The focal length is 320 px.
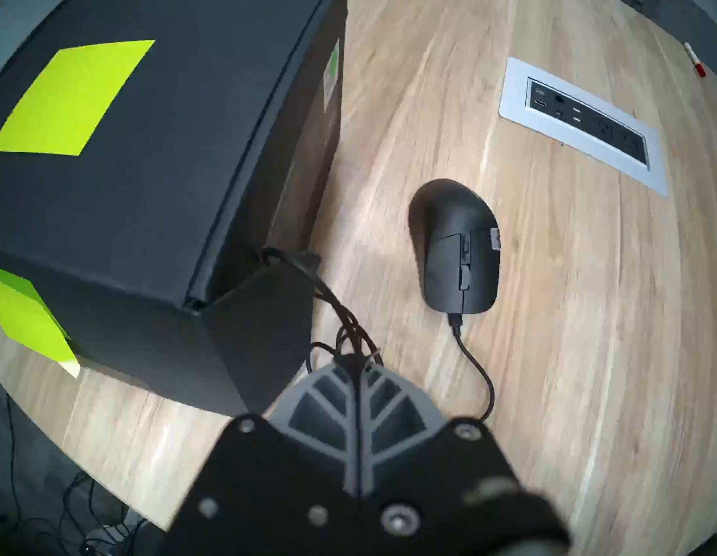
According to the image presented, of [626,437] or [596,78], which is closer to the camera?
[626,437]

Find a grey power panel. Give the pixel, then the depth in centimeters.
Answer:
(586,125), 34.3 centimeters

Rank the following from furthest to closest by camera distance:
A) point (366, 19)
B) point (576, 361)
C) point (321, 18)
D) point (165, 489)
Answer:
point (366, 19) → point (576, 361) → point (165, 489) → point (321, 18)

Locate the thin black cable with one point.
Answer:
[491, 389]

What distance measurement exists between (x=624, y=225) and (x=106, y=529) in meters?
1.314

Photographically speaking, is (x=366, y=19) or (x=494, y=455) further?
(x=366, y=19)

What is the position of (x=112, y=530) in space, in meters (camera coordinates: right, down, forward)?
(-0.687, 0.711, 0.668)

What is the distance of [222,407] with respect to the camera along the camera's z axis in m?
0.195

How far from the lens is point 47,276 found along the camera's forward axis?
0.102m

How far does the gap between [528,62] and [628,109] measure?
0.543 ft

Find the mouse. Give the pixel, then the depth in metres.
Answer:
(453, 248), 0.239 metres

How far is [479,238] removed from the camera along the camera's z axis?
0.237m

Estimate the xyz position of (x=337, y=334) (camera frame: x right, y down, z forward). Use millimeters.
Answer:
(-17, 45, 251)

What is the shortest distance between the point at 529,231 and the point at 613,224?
0.362 feet

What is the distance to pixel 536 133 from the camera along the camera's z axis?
32.9cm

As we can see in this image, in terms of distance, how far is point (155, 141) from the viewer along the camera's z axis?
0.375 ft

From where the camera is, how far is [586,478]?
0.229 meters

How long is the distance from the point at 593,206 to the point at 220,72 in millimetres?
360

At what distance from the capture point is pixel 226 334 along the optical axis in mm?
119

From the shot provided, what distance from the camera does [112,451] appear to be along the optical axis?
210 mm
